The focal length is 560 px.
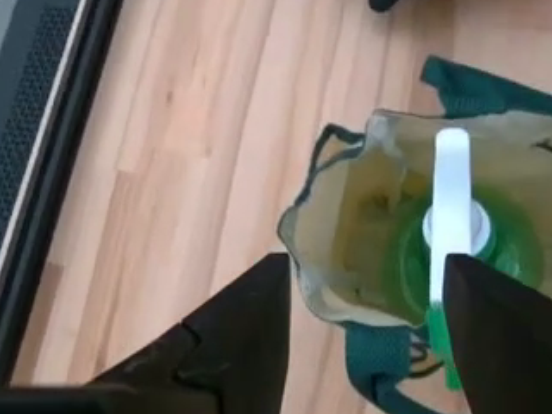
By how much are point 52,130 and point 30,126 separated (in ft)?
0.807

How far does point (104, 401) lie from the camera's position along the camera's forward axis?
38 millimetres

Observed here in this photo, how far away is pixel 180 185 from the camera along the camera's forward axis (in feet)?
1.370

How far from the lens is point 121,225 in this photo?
0.422 meters

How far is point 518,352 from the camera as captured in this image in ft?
0.238

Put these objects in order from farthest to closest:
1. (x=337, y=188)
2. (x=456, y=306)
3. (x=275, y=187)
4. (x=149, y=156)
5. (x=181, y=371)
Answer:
(x=149, y=156), (x=275, y=187), (x=337, y=188), (x=456, y=306), (x=181, y=371)

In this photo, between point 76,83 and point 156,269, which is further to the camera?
point 76,83

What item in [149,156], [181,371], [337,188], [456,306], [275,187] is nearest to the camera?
[181,371]

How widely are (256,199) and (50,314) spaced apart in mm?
171

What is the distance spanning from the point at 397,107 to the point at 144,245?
0.208 m

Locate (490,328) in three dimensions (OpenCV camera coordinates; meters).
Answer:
(0.032, 0.018, 0.081)

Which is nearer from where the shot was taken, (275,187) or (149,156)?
(275,187)

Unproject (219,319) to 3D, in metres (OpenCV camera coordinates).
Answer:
(-0.008, 0.016, 0.079)

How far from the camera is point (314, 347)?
1.211 feet

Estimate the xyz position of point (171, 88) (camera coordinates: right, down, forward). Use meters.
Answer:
(-0.080, -0.092, 0.437)

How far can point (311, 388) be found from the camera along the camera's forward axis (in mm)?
364

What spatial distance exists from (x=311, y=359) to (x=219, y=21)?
0.871ft

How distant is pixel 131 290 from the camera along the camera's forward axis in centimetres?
40.9

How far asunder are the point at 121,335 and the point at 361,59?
261mm

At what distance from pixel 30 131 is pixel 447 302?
636 millimetres

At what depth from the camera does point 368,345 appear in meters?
0.215

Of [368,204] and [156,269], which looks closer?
[368,204]

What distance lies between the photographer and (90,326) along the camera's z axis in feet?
1.346
